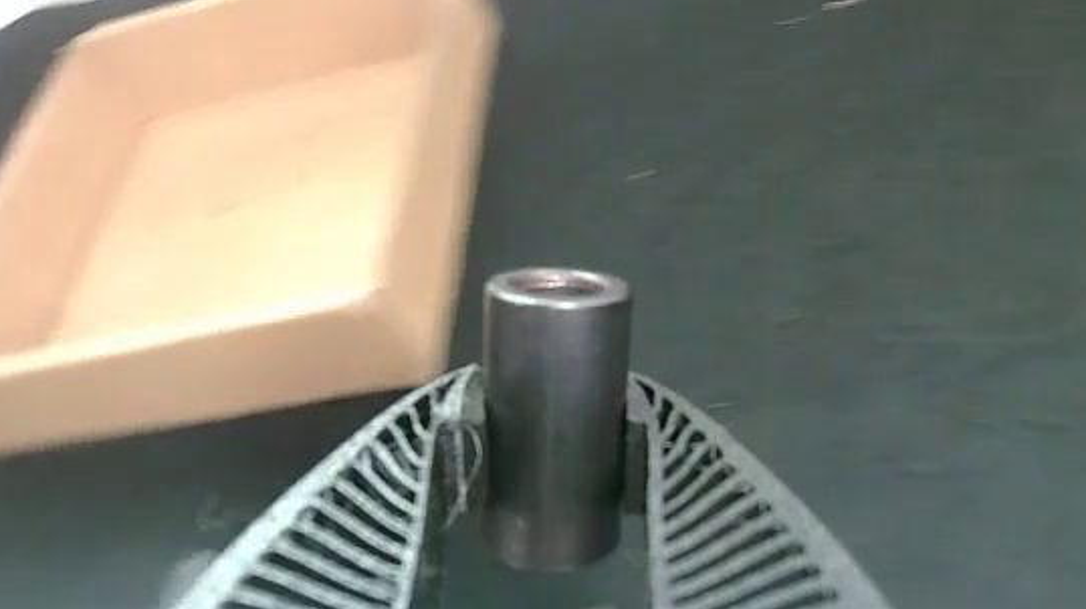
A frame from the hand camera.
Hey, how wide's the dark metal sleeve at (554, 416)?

My estimate is 1.9 centimeters.

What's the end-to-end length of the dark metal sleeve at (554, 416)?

Around 4.0 centimeters, longest side.

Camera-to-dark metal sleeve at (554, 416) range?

Estimated at 11.8 centimeters.

